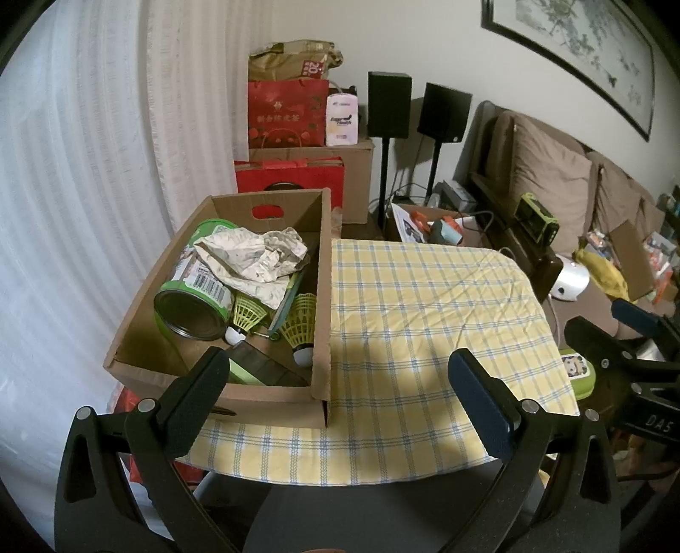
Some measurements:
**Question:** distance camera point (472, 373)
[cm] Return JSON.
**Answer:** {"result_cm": 8.2}

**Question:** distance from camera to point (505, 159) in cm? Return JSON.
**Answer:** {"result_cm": 84.3}

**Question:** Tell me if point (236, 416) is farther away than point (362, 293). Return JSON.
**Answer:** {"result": false}

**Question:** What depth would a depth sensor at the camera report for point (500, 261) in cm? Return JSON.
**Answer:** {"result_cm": 46.2}

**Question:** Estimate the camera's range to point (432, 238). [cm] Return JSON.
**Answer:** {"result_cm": 79.1}

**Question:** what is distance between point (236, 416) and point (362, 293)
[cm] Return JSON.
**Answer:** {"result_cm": 24.6}

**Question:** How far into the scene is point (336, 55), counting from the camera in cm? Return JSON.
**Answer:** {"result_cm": 58.3}

